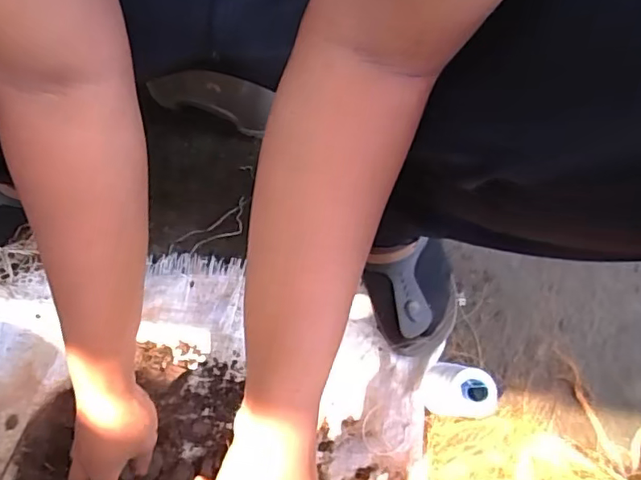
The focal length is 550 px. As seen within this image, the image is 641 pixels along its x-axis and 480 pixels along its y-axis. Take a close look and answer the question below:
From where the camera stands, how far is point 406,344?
672 mm

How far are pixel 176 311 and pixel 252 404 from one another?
33.6 cm

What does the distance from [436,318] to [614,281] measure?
244mm

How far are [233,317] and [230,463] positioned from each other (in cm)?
31.9

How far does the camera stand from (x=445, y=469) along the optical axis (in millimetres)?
650

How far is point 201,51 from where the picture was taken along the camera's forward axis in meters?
0.438

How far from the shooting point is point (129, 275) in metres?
0.421

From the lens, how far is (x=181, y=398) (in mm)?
639

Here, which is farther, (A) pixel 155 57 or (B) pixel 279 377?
(A) pixel 155 57

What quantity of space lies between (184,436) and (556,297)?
0.492 metres

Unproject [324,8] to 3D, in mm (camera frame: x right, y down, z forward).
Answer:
(0, -146, 352)

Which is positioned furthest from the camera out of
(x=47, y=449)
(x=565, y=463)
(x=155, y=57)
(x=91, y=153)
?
(x=565, y=463)

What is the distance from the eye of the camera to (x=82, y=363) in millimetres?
425

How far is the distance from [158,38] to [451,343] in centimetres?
50.0

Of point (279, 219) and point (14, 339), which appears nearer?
point (279, 219)

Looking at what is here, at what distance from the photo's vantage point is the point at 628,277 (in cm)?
76.0

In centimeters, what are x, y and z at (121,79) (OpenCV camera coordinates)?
(-13.4, -10.8, 35.4)

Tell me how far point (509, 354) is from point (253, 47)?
49.6cm

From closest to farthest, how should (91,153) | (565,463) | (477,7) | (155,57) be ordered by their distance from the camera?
1. (477,7)
2. (91,153)
3. (155,57)
4. (565,463)

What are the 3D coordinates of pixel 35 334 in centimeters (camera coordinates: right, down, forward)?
(-34.6, 11.5, 62.1)

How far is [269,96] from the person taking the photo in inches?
25.08

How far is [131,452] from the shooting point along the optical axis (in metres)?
0.462

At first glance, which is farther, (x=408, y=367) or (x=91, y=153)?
(x=408, y=367)
